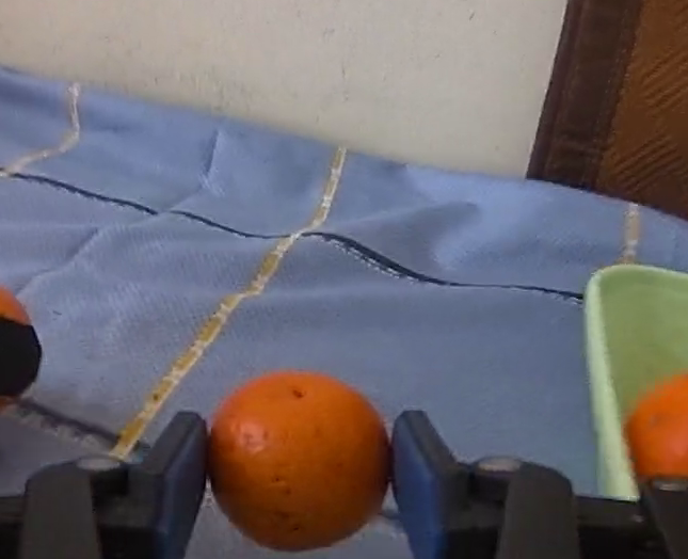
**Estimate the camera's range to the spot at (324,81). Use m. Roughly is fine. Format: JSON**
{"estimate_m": 0.43}

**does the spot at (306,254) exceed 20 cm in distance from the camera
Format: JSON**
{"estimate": true}

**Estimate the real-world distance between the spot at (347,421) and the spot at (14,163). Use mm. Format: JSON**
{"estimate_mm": 319}

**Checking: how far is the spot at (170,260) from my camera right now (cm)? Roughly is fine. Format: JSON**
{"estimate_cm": 31}

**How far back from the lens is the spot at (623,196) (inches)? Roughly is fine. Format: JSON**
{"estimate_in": 16}

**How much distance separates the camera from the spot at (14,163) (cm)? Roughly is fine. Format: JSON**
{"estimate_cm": 39}

